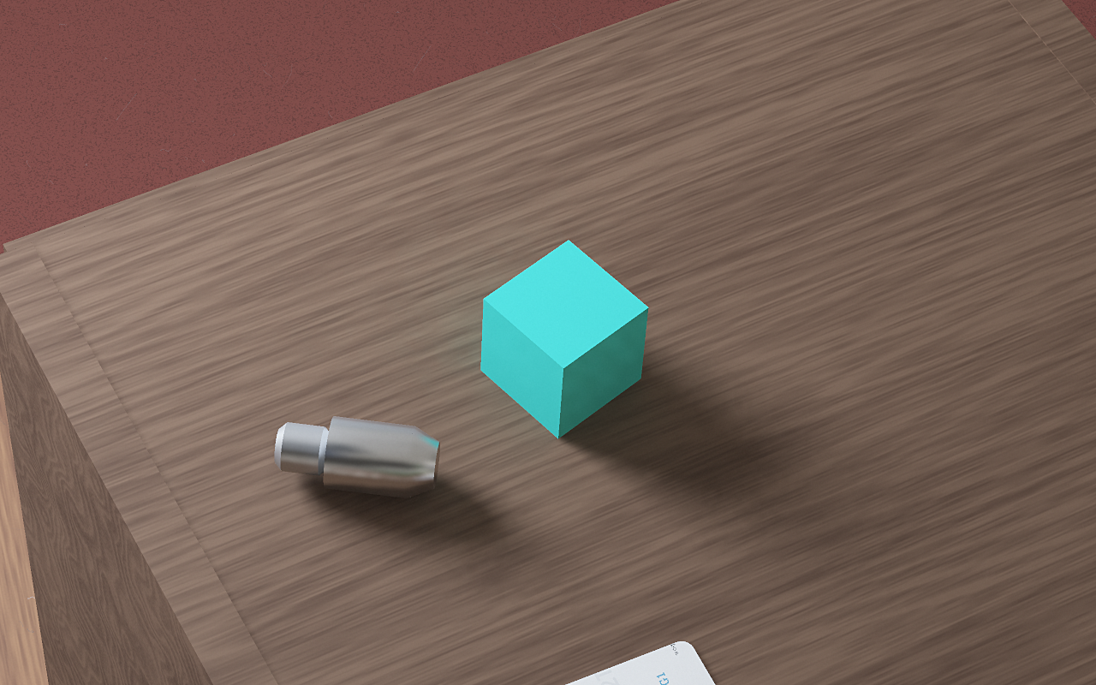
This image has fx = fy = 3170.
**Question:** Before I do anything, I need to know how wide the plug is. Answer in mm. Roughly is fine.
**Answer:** 19 mm

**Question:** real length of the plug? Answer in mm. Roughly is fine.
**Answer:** 43 mm

